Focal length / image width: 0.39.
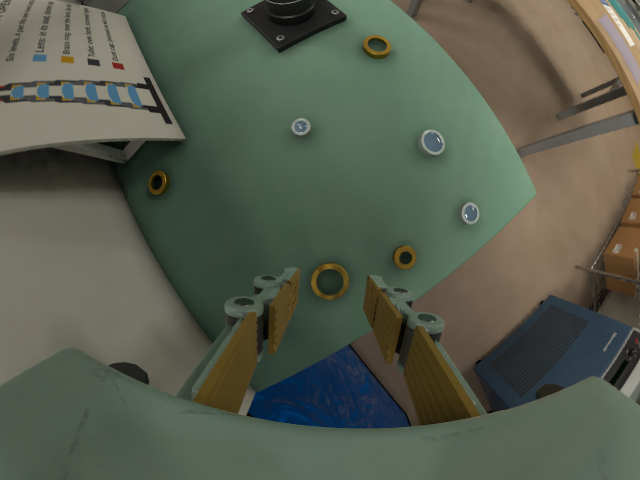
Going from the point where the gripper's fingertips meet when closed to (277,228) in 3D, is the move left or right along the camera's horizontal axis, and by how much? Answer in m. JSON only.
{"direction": "left", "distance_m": 0.058}

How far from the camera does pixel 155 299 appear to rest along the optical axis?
0.245 m

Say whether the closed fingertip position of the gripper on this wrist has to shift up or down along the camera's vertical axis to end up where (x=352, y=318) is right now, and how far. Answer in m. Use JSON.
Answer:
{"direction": "down", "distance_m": 0.046}

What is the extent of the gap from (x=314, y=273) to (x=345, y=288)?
38 mm

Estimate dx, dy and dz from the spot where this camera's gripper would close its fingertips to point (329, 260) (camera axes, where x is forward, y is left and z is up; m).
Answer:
(0.080, -0.001, 0.024)

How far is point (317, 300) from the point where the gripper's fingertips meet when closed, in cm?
8.9

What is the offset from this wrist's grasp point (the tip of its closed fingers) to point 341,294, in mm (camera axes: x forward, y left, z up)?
(73, -14, -13)

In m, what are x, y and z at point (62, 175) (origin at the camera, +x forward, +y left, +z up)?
(0.171, 0.306, 0.077)

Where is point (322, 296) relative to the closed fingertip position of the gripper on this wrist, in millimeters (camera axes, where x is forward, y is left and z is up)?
(74, 7, -16)

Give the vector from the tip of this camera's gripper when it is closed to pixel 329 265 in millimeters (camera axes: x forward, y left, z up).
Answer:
(71, 0, 19)

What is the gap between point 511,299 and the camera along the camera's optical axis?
45.21 inches

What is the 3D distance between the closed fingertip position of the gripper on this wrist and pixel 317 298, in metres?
0.088

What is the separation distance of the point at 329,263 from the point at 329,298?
0.129 feet

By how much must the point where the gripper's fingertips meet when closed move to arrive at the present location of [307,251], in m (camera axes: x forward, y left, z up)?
(0.080, 0.024, 0.034)

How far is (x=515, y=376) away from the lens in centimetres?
85.1

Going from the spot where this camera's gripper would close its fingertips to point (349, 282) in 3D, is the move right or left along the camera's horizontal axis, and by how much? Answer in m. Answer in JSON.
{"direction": "right", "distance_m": 0.023}

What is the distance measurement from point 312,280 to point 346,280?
3.7 centimetres

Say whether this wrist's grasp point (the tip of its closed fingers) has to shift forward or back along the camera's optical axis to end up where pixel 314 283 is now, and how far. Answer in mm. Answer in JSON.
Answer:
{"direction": "forward", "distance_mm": 73}

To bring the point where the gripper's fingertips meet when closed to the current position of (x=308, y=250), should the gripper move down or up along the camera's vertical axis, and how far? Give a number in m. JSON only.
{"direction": "up", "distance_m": 0.035}

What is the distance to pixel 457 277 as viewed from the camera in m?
1.149
